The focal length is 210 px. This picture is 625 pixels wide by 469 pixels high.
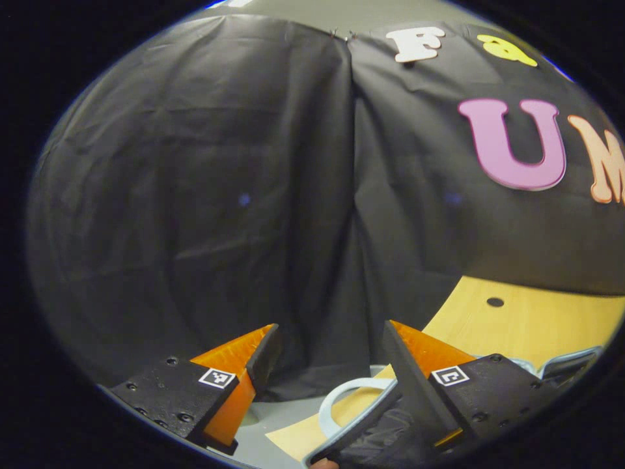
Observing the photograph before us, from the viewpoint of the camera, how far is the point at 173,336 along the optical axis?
1.374 feet

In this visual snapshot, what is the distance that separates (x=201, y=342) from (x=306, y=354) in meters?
0.379

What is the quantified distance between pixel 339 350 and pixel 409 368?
29.11 inches

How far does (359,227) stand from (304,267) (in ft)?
0.817

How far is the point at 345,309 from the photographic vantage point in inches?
26.98

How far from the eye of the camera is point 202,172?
0.416 meters

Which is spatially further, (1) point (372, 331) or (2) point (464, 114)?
(1) point (372, 331)

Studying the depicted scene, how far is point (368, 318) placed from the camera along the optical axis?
2.393 feet

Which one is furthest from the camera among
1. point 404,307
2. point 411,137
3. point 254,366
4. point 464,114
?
point 404,307

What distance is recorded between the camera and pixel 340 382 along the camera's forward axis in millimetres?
635

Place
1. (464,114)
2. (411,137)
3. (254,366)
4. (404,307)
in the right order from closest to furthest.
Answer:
(254,366) → (464,114) → (411,137) → (404,307)

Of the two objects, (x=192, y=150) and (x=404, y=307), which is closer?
(x=192, y=150)

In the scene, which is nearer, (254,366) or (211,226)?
(254,366)

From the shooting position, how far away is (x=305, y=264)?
2.010ft

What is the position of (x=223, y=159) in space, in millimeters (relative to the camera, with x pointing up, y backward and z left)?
(201, -437, 215)

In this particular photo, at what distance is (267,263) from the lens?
54.1cm

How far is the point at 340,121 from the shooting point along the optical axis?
1.937 feet

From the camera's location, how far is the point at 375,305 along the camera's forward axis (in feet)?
2.392

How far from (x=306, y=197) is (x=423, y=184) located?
0.366 meters

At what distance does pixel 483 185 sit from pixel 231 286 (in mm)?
750

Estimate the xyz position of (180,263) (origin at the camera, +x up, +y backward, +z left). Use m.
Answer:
(-0.075, -0.418, 0.316)

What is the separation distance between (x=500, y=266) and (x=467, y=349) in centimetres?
34.2

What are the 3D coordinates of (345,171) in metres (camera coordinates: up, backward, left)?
(0.230, -0.634, -0.102)
